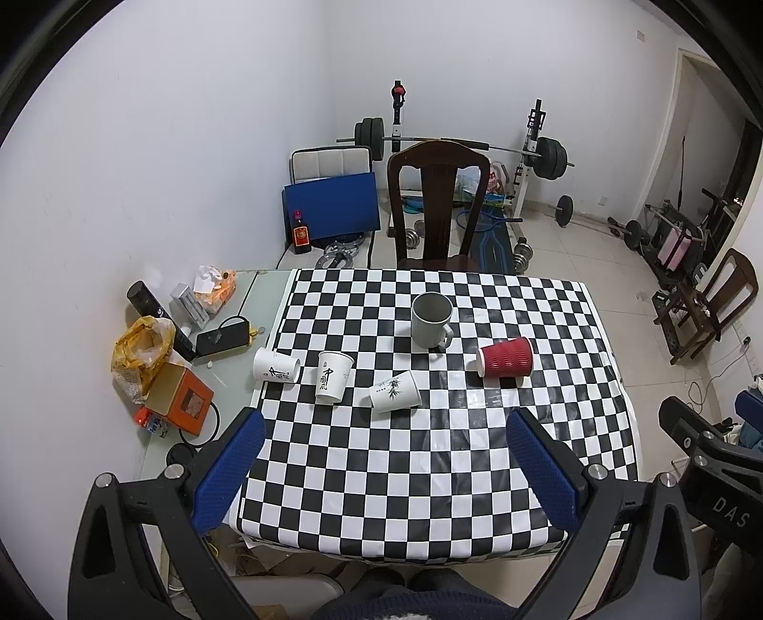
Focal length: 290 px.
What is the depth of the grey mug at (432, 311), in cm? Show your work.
Actual size ≈ 12.7 cm
Edge pixels: (432, 292), (432, 347)
Size in the image = 347 - 292 = 55 px
Depth = focal length × actual size / size in the image = 290 × 12.7 / 55 = 67.0 cm
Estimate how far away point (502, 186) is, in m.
2.045
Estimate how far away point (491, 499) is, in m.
0.467
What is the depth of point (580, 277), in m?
1.908
